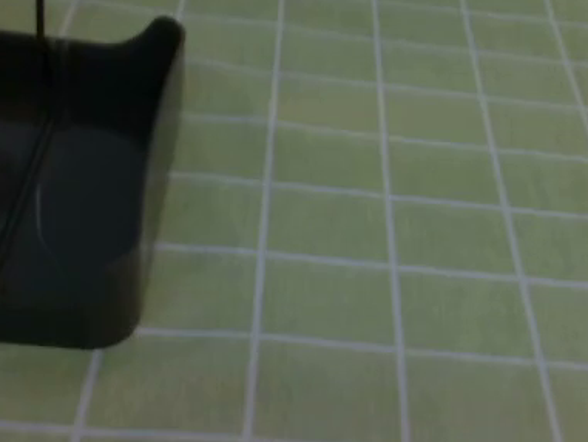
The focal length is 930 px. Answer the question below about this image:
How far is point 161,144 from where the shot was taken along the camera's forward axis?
1.189 ft

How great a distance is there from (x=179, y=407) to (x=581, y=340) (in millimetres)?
151

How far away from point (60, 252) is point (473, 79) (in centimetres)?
23.2

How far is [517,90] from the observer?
470 millimetres

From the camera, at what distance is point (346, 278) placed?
1.158 ft

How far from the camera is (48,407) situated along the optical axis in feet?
0.967

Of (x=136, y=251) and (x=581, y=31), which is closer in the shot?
(x=136, y=251)

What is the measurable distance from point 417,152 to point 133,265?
16.3 centimetres

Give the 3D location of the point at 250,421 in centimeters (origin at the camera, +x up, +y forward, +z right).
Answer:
(-6.4, 30.1, -1.4)

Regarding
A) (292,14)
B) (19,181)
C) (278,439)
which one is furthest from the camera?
(292,14)

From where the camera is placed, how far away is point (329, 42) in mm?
477

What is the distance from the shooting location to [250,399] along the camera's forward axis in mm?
307

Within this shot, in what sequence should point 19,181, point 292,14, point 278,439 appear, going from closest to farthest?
point 278,439 < point 19,181 < point 292,14

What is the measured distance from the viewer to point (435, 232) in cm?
38.0

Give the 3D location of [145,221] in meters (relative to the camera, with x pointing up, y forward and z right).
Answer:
(0.000, 0.335, -0.052)

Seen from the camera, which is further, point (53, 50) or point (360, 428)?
point (53, 50)

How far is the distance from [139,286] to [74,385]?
0.125 feet

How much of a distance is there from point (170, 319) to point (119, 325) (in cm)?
2.2

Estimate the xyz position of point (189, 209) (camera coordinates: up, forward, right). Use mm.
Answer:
(5, 370, -41)

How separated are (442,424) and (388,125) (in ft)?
0.543

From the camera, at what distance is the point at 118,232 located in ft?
1.163

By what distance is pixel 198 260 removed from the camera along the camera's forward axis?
350mm

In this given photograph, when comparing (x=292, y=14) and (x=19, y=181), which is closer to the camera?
(x=19, y=181)
